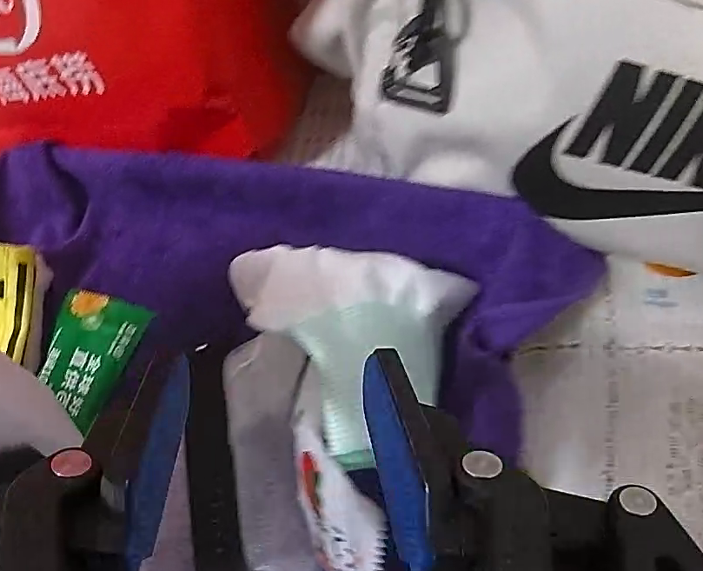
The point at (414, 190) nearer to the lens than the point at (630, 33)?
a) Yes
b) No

b)

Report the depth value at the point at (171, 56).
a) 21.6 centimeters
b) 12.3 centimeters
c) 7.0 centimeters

a)

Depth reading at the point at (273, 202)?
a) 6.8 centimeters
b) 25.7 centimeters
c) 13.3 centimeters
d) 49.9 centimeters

b)

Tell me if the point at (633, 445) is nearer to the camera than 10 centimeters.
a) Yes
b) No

b)

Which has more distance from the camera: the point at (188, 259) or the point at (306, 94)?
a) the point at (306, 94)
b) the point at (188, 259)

a)

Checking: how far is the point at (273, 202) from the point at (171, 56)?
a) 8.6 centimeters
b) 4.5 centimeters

a)

